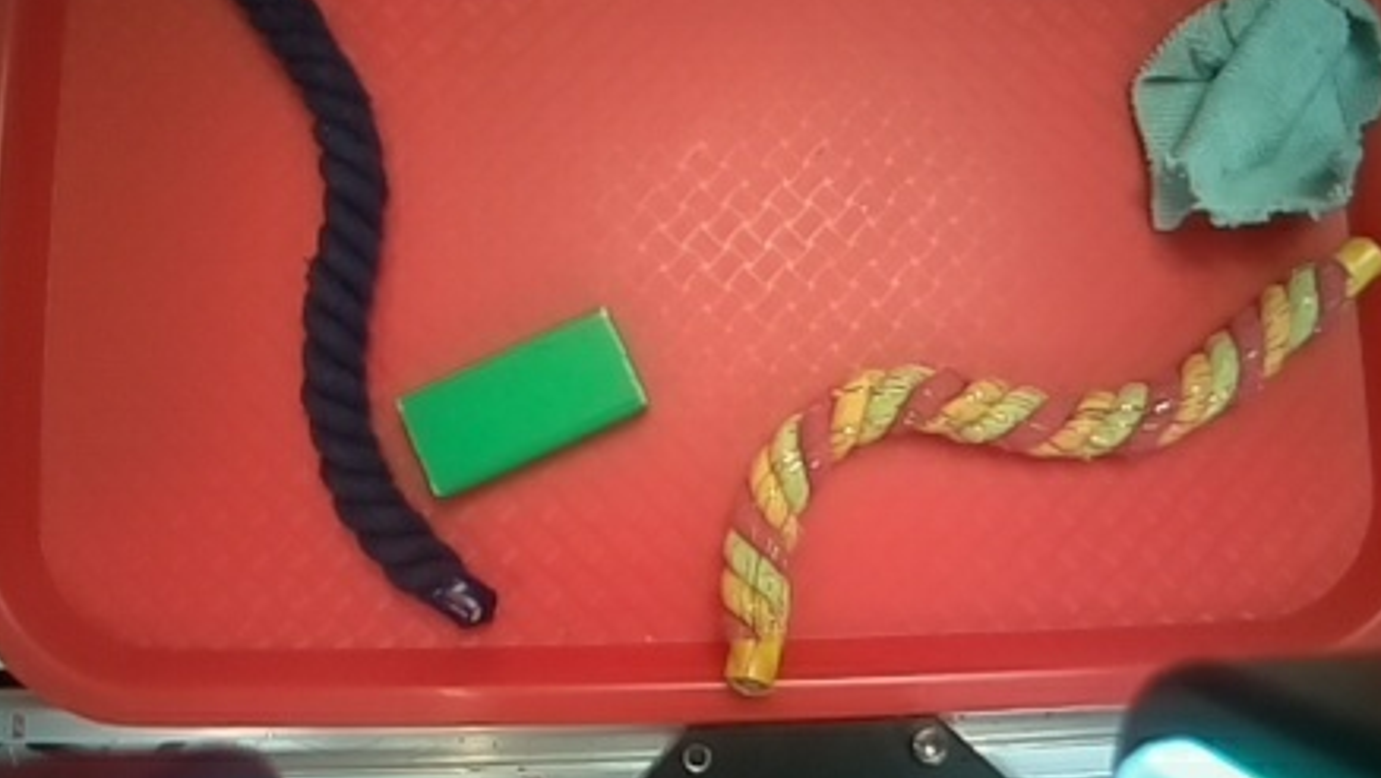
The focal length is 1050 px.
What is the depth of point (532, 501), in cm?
27.7
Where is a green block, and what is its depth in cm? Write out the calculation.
Position in the image: (523, 403)
Opposite edges: (414, 454), (630, 357)
Size in the image = √((630 − 414)² + (454 − 357)²) = 237 px
True size ≈ 6.1 cm
Depth = focal length × true size ÷ size in the image = 1050 × 6.1 ÷ 237 = 27.0 cm
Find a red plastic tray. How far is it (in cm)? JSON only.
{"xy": [722, 668], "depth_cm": 26.1}
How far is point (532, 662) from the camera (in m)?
0.267
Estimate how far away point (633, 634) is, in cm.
27.3
